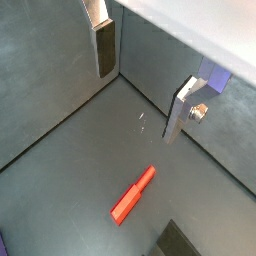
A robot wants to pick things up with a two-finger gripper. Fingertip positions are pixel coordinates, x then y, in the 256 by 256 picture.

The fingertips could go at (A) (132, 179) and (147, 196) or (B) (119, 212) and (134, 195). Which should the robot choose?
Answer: A

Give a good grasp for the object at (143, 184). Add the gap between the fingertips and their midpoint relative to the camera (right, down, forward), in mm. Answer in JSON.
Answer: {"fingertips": [[127, 183], [143, 206]], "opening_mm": 43, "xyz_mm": [18, 89, 284]}

